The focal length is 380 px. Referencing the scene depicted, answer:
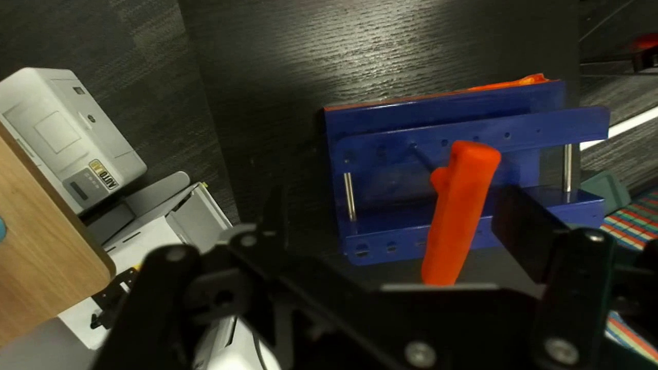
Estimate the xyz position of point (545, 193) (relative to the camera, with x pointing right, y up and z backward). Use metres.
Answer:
(0.174, -0.010, -0.307)

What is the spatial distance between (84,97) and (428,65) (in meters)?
1.28

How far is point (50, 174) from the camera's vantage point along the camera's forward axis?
1131mm

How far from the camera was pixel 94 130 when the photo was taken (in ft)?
3.86

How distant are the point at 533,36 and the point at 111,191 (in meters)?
1.22

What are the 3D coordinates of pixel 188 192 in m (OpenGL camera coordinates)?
(-0.486, -0.041, -1.266)

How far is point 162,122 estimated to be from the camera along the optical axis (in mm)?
1315

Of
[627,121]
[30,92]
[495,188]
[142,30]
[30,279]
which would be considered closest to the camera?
[495,188]

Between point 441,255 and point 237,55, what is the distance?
0.755ft

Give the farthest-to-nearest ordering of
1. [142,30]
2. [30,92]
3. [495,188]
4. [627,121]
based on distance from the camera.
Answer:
[627,121] > [142,30] > [30,92] > [495,188]

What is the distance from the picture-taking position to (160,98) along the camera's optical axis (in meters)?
1.29

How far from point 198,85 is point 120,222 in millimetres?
537

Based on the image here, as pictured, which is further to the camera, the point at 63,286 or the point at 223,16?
the point at 63,286

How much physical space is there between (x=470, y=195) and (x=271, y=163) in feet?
0.67

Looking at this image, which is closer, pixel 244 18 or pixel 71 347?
pixel 244 18

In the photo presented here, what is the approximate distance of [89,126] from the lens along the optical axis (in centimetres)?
116.8

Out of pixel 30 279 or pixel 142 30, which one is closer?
pixel 30 279

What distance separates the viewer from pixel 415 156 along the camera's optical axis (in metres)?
0.26

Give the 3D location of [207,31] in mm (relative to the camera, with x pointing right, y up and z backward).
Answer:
(-100, 120, -303)

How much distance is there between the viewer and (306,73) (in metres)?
0.32

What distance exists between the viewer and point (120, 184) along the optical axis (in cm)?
117.3

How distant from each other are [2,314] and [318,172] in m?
0.69

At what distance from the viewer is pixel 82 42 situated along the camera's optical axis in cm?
123.6
